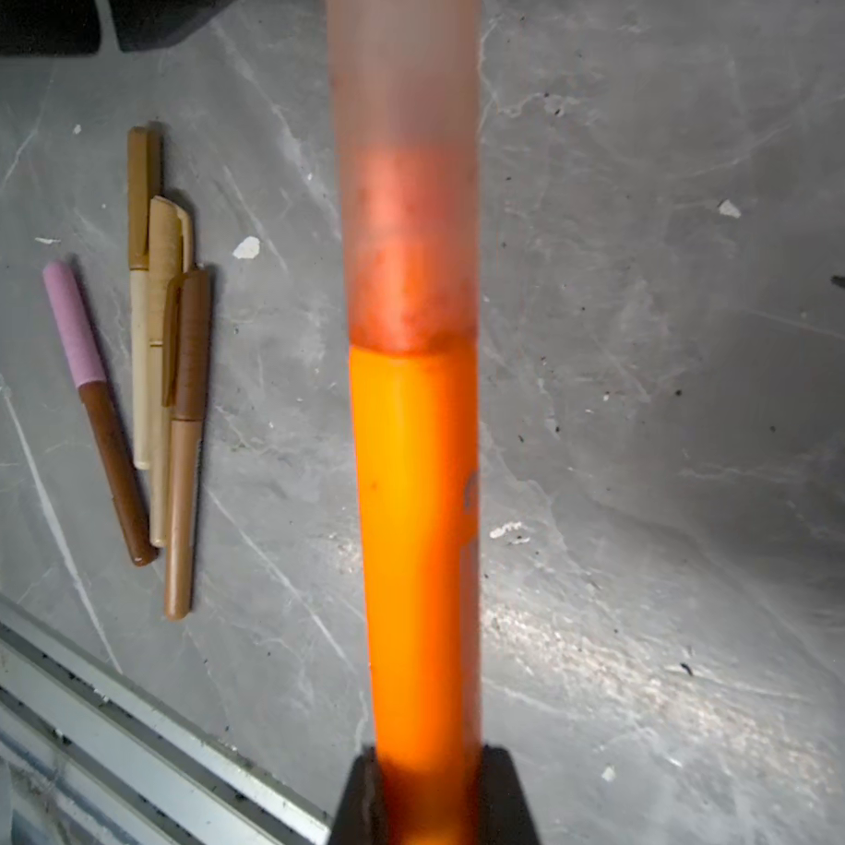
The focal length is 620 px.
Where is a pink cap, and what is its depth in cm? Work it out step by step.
Position in the image: (63, 284)
Endpoints: (55, 261), (90, 382)
Apparent size = sqrt((90 - 55)**2 + (382 - 261)**2) = 126 px
Real size ~ 5.7 cm
Distance = focal length * real size / apparent size = 620 * 5.7 / 126 = 28.0 cm
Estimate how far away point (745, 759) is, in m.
0.18
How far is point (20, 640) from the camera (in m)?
0.32
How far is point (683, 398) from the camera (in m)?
0.18
